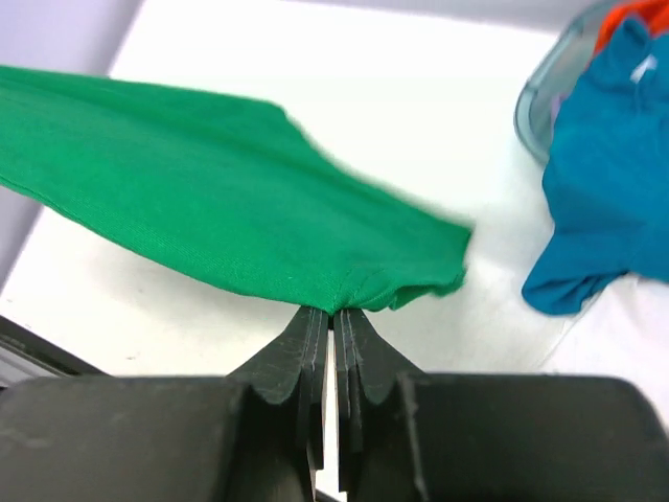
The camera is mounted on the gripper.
Input: Quick sanity check: point <484, 20> more than 300 mm out from the camera?
A. Yes
B. No
Output: A
Input: Quick sanity check: point <424, 83> more than 1000 mm out from the camera?
A. Yes
B. No
Output: B
Input: Quick sanity check: point <323, 62> more than 400 mm out from the camera?
A. Yes
B. No
Output: A
Input: Quick sanity check: point <454, 146> more than 280 mm out from the camera?
A. No
B. Yes
Output: B
